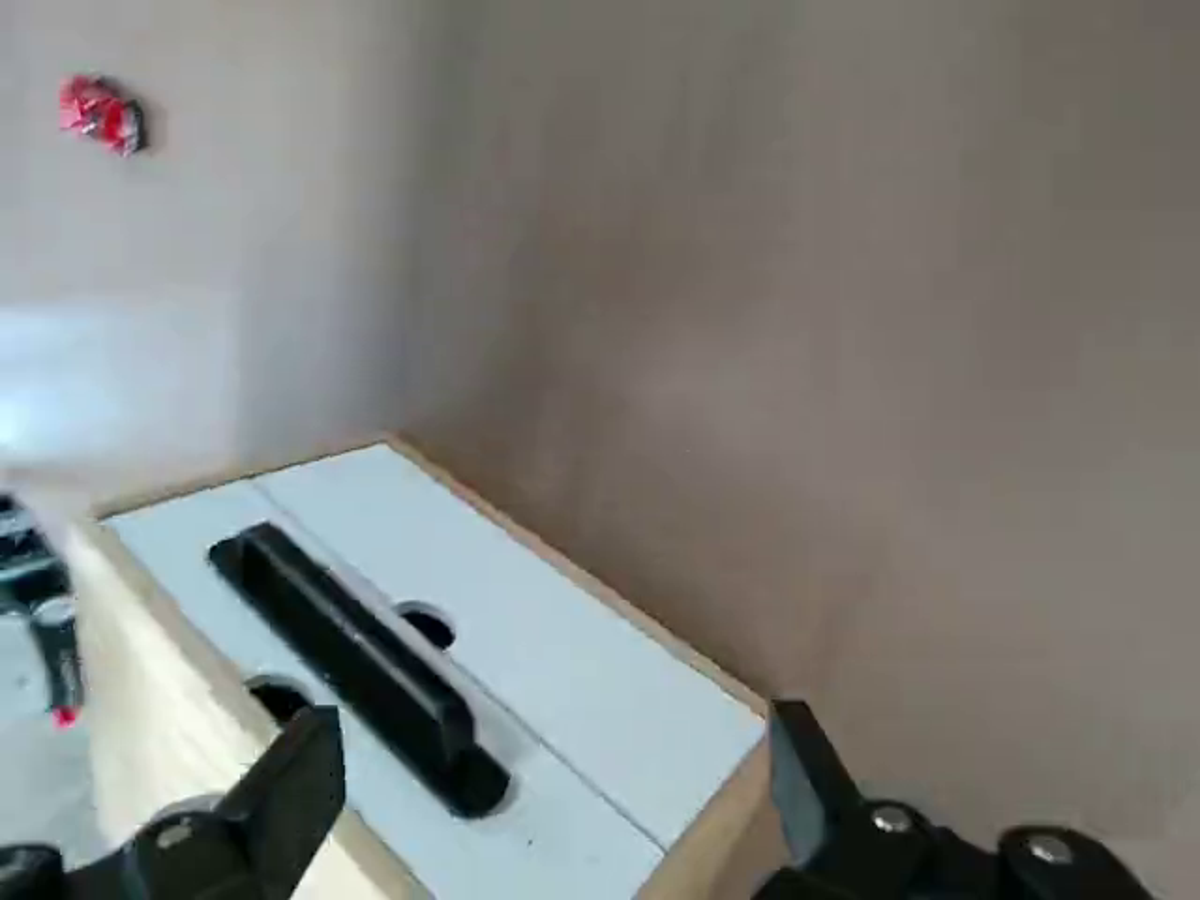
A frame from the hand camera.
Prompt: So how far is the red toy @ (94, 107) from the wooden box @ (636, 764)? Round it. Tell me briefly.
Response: From the red toy @ (94, 107) to the wooden box @ (636, 764) it is 32 in.

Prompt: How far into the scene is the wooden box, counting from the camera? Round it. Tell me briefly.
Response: The wooden box lies at roughly 13 in from the camera.

